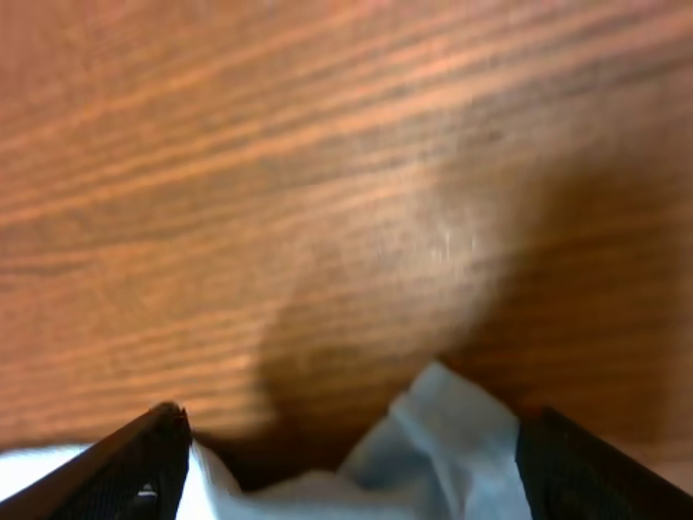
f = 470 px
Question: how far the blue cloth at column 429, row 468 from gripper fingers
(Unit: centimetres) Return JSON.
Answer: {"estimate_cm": 2.7}

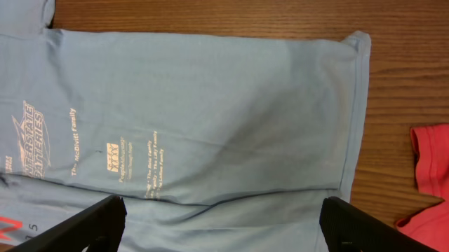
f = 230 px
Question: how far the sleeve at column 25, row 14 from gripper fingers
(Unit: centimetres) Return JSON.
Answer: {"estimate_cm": 40.0}

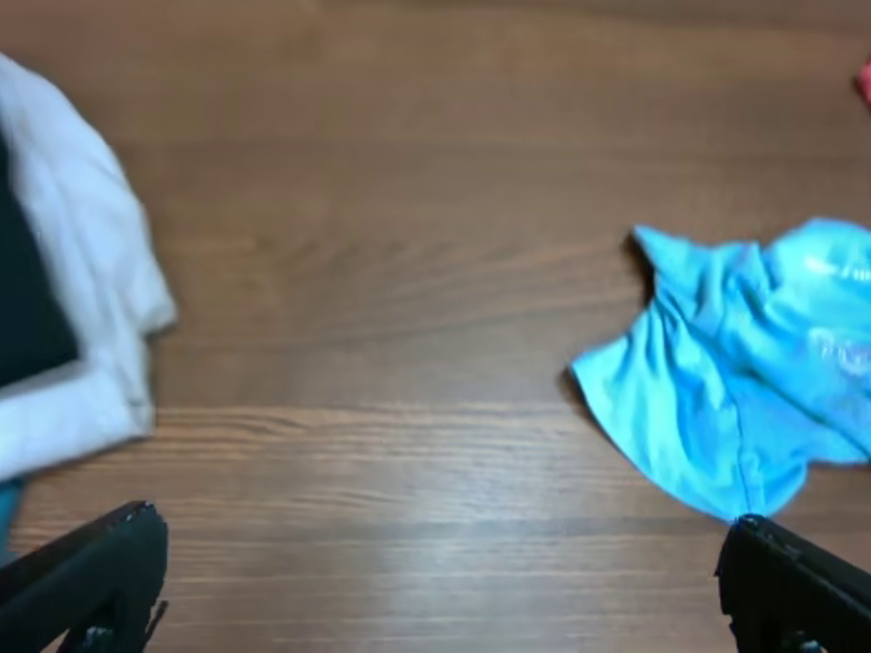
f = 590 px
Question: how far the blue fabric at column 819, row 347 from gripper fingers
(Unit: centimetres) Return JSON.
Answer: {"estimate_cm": 38.4}

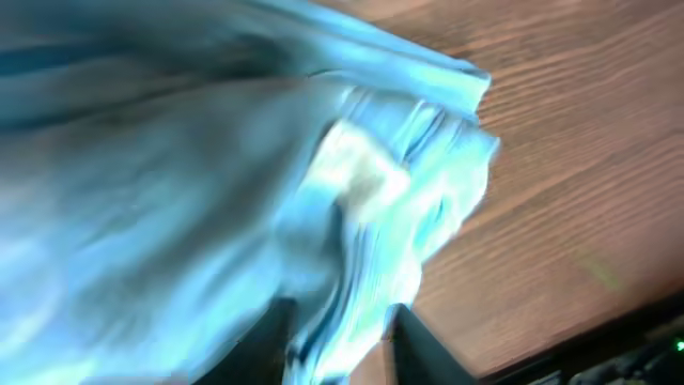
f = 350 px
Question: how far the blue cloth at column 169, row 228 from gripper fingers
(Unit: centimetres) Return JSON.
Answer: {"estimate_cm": 6.3}

